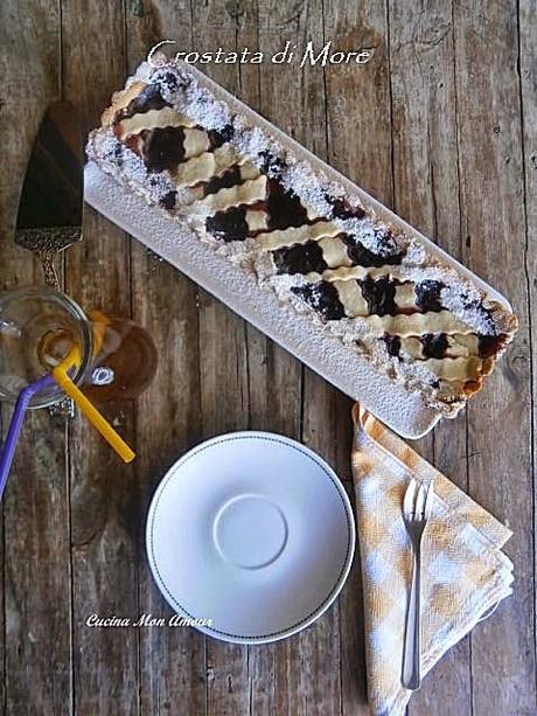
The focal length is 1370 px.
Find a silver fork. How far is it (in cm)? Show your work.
Position in the image: (415, 532)
Edge pixels: (412, 690), (417, 482)
Size in the image = √((417 − 412)² + (690 − 482)²) = 208 px
Actual size ≈ 15.5 cm
Distance = focal length × actual size / size in the image = 1370 × 15.5 / 208 = 102.1 cm
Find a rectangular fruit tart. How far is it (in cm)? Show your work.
Position in the image: (298, 247)
Edge pixels: (112, 103), (480, 387)
Size in the image = √((480 − 112)² + (387 − 103)²) = 465 px
Actual size ≈ 34.4 cm
Distance = focal length × actual size / size in the image = 1370 × 34.4 / 465 = 101.4 cm
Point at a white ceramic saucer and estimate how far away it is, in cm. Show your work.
Position in the image: (251, 537)
Edge pixels: (237, 432), (265, 640)
Size in the image = √((265 − 237)² + (640 − 432)²) = 210 px
Actual size ≈ 15.5 cm
Distance = focal length × actual size / size in the image = 1370 × 15.5 / 210 = 101.1 cm
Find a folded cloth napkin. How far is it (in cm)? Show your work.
Position in the image: (444, 560)
Edge pixels: (399, 438), (404, 709)
Size in the image = √((404 − 399)² + (709 − 438)²) = 271 px
Actual size ≈ 20.2 cm
Distance = focal length × actual size / size in the image = 1370 × 20.2 / 271 = 102.1 cm
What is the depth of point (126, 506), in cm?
103.0
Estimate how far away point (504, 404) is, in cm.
105.3
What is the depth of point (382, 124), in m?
1.06
